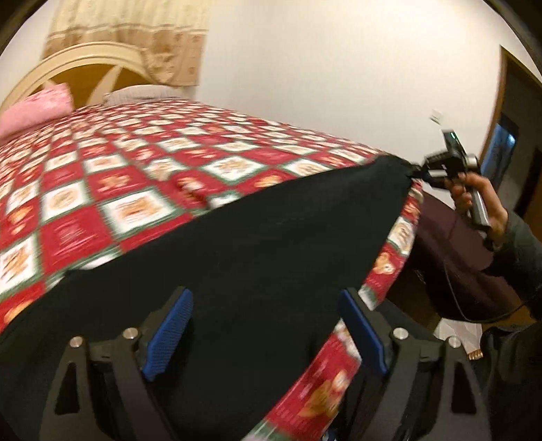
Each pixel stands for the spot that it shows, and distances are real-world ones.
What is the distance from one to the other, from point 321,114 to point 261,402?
6.038ft

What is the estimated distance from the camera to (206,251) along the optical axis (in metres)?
0.18

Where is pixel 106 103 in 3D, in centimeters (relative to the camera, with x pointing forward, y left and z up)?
(96.2, 110.7, 82.3)

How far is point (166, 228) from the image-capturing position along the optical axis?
0.22 metres

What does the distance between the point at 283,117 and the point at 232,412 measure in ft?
6.56

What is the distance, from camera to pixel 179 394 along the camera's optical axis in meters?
0.09

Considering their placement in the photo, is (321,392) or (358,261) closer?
(321,392)

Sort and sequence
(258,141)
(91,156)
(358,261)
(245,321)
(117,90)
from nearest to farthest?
(245,321), (358,261), (91,156), (258,141), (117,90)

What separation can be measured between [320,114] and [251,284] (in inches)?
69.27

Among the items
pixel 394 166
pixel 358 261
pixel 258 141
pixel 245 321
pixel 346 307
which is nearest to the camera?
pixel 346 307

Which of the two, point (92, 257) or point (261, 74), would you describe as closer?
point (92, 257)

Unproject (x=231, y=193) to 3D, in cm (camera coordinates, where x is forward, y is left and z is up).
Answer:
(27.9, 5.3, 3.6)

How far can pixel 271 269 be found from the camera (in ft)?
0.59

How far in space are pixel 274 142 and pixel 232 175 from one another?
255 mm

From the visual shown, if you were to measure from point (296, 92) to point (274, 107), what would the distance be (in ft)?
0.89

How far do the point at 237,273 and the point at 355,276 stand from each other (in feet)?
0.40

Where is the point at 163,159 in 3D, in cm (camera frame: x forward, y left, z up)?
(35.8, 20.2, 11.8)

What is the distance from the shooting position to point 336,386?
12.0cm

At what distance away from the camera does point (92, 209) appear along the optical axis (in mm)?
206

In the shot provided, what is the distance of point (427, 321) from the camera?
476 millimetres

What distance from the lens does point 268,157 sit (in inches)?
15.25

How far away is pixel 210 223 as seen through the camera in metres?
0.20

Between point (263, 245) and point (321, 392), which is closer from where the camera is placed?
point (321, 392)
